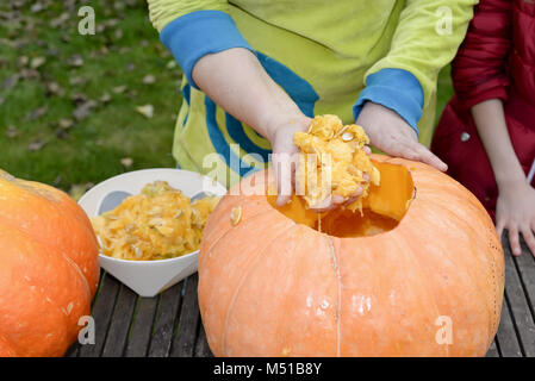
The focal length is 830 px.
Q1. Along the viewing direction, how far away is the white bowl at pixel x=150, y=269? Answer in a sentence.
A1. The distance from the camera to the white bowl at pixel x=150, y=269 comes out to 120 cm.

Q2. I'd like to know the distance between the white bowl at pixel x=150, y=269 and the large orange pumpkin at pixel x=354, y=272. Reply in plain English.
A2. Straight-line distance, the white bowl at pixel x=150, y=269 to the large orange pumpkin at pixel x=354, y=272: 32 cm.

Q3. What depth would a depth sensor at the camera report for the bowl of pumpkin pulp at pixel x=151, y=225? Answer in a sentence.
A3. The bowl of pumpkin pulp at pixel x=151, y=225 sits 123 cm from the camera.

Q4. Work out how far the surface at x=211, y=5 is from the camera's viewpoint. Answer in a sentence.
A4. From the lens, the surface at x=211, y=5 is about 131 cm away.

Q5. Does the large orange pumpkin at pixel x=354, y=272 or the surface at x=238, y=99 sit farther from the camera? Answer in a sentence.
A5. Comparing the surface at x=238, y=99 and the large orange pumpkin at pixel x=354, y=272, the more distant object is the surface at x=238, y=99.

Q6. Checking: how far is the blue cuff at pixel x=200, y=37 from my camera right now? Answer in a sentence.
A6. Relative to the camera, the blue cuff at pixel x=200, y=37 sits at a depth of 128 cm.

